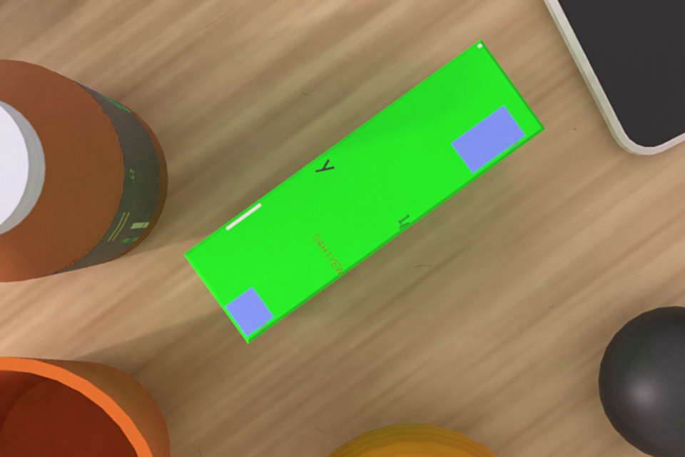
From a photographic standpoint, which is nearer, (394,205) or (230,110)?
(394,205)

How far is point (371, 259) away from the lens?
1.142 feet

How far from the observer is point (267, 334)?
349 millimetres

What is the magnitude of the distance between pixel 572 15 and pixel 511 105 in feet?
0.24

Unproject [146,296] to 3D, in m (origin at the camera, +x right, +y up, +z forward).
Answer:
(-0.057, -0.020, 0.349)

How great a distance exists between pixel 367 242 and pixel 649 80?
0.368 ft

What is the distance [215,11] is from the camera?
0.35 m

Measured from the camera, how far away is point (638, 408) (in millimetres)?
312

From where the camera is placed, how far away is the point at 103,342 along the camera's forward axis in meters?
0.35

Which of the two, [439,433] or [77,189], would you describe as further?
[439,433]

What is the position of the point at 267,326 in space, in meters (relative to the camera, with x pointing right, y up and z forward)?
(-0.018, -0.023, 0.277)

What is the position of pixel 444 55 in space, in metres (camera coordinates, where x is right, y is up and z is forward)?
(0.030, 0.051, 0.347)

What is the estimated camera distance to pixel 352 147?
0.28 metres

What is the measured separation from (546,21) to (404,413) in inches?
4.79

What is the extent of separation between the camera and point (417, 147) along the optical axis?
10.89 inches

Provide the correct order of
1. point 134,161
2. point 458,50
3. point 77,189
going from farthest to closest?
1. point 458,50
2. point 134,161
3. point 77,189

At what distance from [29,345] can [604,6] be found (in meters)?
0.19

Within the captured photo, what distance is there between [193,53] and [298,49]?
31 millimetres

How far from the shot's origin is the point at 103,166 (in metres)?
0.27

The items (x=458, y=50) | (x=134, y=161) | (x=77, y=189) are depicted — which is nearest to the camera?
(x=77, y=189)

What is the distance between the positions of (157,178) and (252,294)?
2.57 inches

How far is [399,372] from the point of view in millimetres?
349
